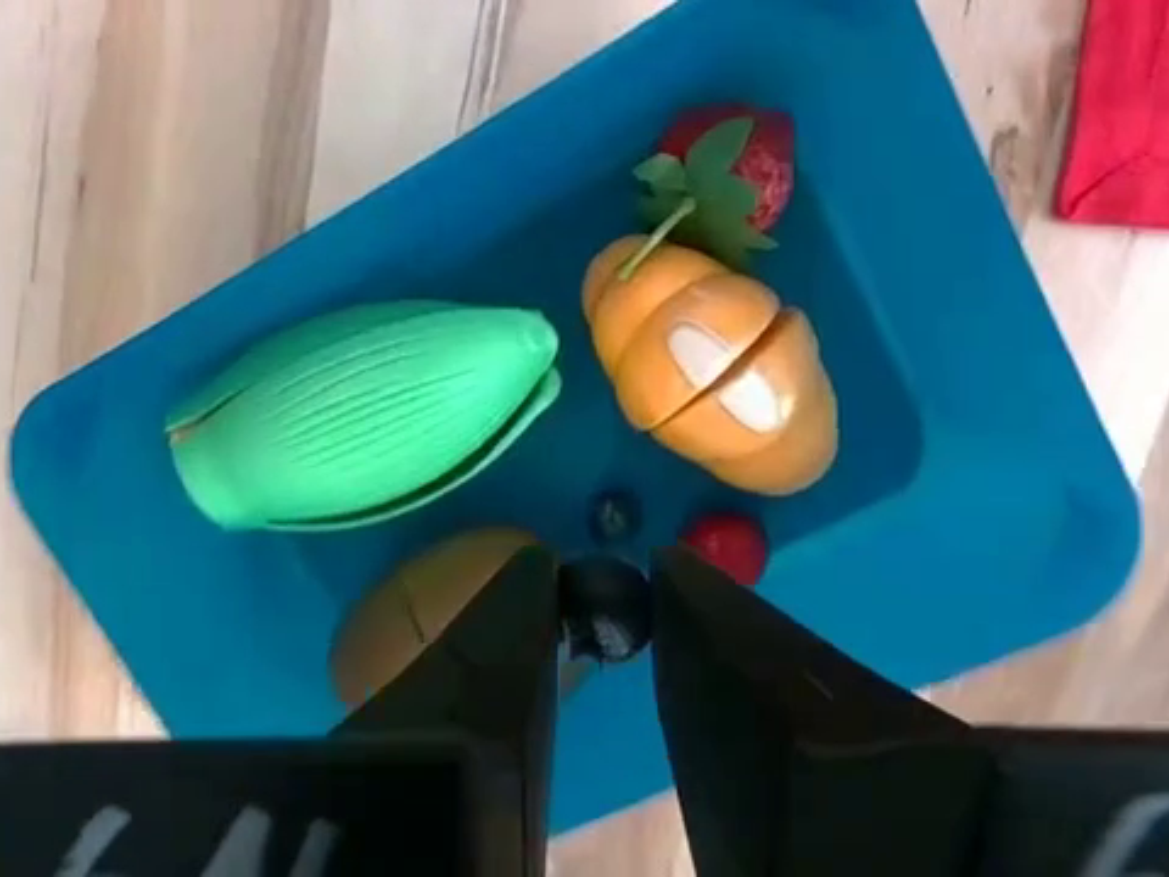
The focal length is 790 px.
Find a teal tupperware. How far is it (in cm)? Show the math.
Pixel: (960, 366)
Edges: (122, 652), (1020, 250)
Span in the image = sqrt((1020 - 122)^2 + (652 - 250)^2) = 984 px
True span: about 19.1 cm
Distance = focal length * true span / span in the image = 790 * 19.1 / 984 = 15.3 cm
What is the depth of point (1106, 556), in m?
0.137
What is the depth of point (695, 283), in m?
0.171
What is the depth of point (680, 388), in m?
0.170
